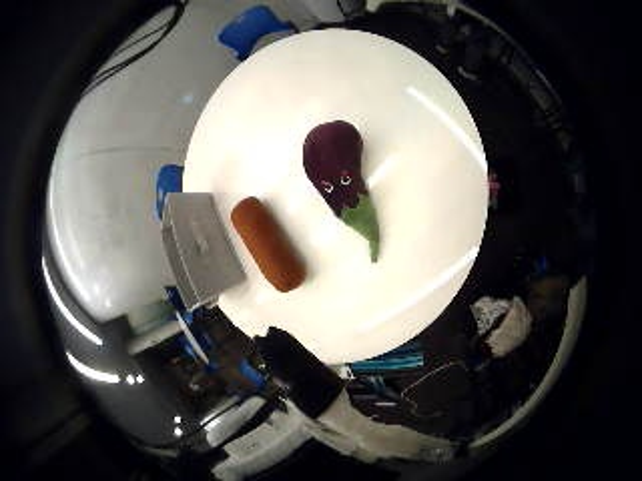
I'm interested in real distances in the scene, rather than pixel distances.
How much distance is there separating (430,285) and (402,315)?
3.11 inches

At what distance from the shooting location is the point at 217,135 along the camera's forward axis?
1.307 ft

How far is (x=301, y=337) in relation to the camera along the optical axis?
0.371 meters

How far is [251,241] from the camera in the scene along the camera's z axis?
0.274 meters

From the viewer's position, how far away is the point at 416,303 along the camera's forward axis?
8.94 inches

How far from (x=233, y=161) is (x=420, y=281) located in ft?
1.754

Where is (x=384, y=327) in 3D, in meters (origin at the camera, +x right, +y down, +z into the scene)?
(0.133, 0.183, 0.262)

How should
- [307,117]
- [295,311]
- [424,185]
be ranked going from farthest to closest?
[295,311] → [307,117] → [424,185]

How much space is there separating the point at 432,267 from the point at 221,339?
3.671 metres

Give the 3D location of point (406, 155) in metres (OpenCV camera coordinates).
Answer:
(0.136, -0.128, 0.195)

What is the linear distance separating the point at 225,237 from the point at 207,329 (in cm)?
315.0

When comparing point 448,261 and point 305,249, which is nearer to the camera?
point 448,261

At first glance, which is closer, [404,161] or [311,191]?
[404,161]

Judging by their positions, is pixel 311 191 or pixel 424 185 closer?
pixel 424 185

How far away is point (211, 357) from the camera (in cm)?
219.0

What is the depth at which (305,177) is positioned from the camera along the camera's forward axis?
28.1 centimetres

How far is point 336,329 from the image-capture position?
31.5cm

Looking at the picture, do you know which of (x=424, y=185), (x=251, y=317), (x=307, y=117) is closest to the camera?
(x=424, y=185)

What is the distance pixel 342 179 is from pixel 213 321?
3.685 meters

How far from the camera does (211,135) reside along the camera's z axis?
1.368 ft

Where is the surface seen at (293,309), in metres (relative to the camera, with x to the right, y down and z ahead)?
(-0.063, 0.186, 0.362)

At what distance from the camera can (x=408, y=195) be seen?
20.7 centimetres

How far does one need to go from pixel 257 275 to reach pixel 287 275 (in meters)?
0.183
